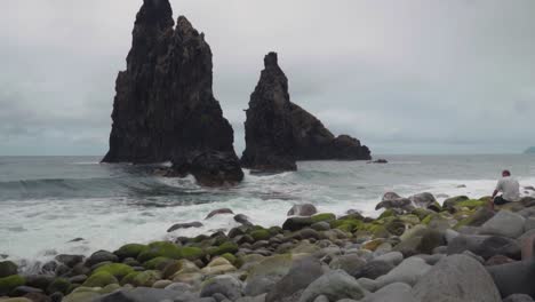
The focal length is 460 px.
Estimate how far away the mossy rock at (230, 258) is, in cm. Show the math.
Endpoints: (222, 254), (235, 262)
Real size ~ 30.8 cm
Size in pixels = sqrt((235 - 222)**2 + (262 - 254)**2) = 15 px
Depth = focal length * real size / size in pixels = 460 * 30.8 / 15 = 944.5 cm
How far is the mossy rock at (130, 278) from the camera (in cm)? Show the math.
Endpoints: (120, 283), (140, 271)
Real size ~ 40.1 cm
Size in pixels = sqrt((140 - 120)**2 + (283 - 271)**2) = 23 px
Depth = focal length * real size / size in pixels = 460 * 40.1 / 23 = 802.0 cm
